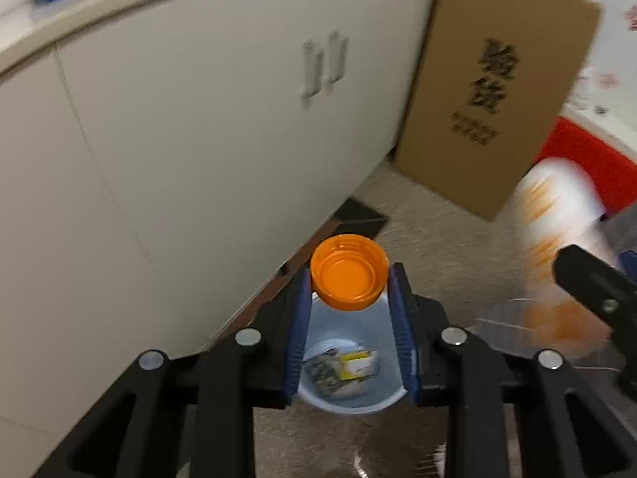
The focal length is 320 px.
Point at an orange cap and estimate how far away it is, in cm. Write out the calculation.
Pixel: (349, 280)
Opposite edges: (349, 233), (349, 311)
Size in pixels = 311 - 233 = 78 px
Real size ≈ 3.1 cm
Distance = focal length · real size / size in pixels = 320 · 3.1 / 78 = 12.7 cm
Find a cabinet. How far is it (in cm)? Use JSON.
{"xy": [187, 136], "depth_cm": 35.0}
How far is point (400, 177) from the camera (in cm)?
121.4
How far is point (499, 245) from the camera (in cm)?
105.6
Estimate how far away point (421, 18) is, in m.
0.791
